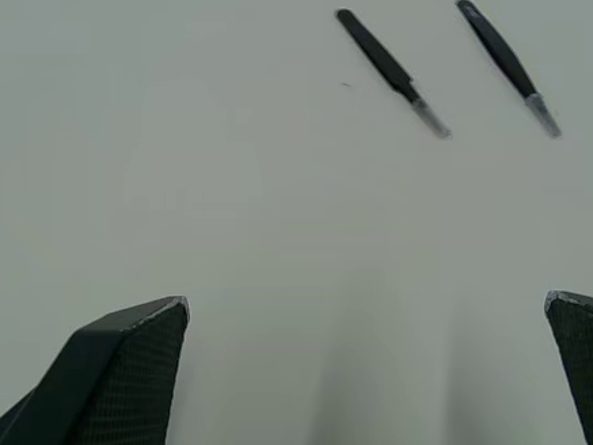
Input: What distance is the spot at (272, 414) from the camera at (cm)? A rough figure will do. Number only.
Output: 13
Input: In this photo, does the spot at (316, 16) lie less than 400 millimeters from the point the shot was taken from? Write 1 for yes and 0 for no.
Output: 1
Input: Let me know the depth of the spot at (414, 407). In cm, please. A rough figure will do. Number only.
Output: 13
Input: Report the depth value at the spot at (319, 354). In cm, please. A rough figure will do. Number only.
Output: 14
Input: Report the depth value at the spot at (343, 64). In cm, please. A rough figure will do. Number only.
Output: 24
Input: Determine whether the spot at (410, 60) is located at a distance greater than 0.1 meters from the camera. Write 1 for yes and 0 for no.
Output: 1
